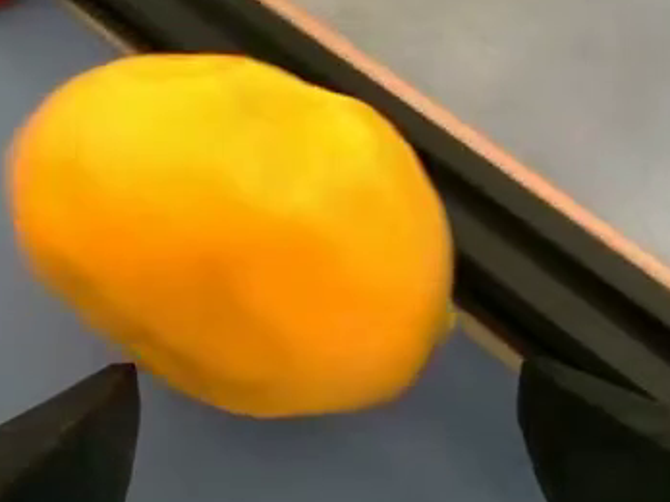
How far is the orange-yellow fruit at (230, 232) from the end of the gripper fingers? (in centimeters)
About 4.1 centimeters
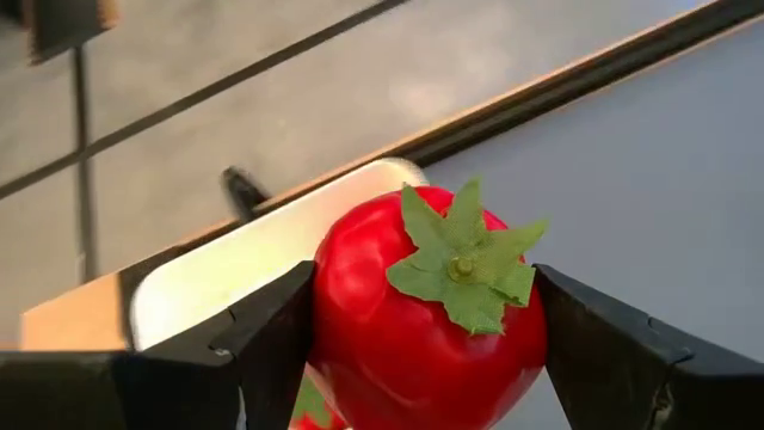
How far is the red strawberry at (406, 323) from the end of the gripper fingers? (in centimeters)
About 2.6 centimeters
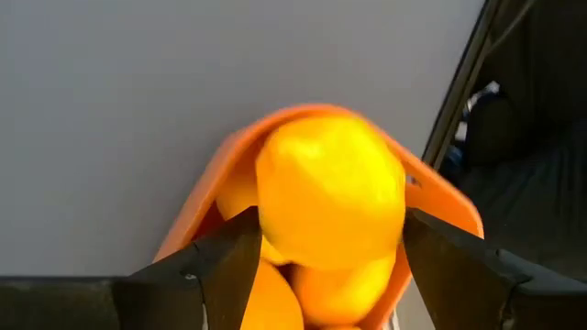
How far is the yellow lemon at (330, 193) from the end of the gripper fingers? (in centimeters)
About 2.8 centimeters
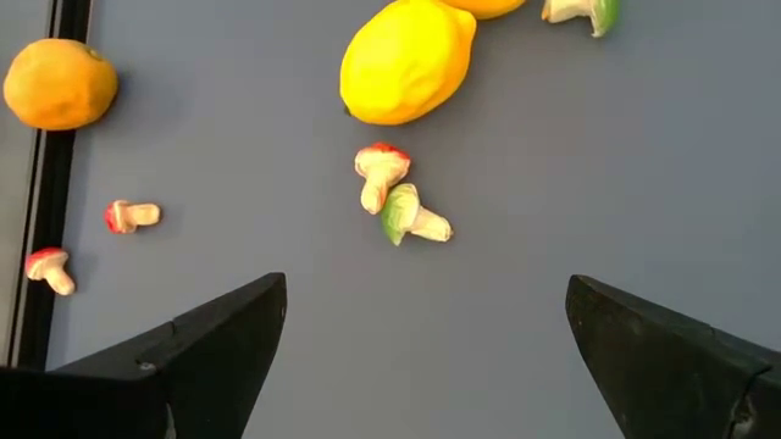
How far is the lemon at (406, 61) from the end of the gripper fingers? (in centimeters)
About 11.2 centimeters
